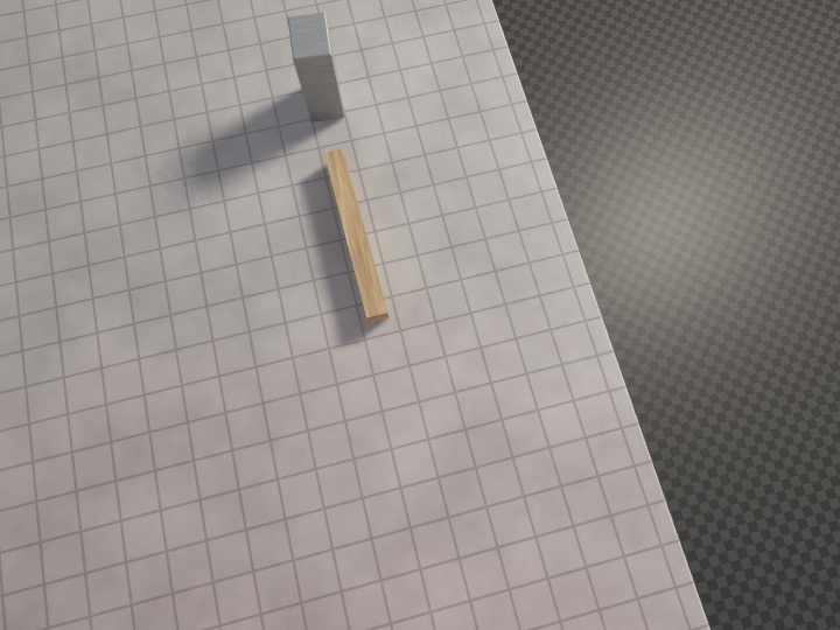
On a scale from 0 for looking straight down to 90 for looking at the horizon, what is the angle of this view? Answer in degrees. 14
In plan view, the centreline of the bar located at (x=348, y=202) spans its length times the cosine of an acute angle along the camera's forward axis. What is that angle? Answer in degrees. 18
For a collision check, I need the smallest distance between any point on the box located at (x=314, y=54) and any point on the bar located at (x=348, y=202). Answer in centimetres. 3.6
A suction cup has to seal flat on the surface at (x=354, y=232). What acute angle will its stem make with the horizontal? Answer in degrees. 90
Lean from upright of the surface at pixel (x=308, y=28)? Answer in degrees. 90
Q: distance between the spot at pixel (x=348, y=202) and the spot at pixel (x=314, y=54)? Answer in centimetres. 10.0
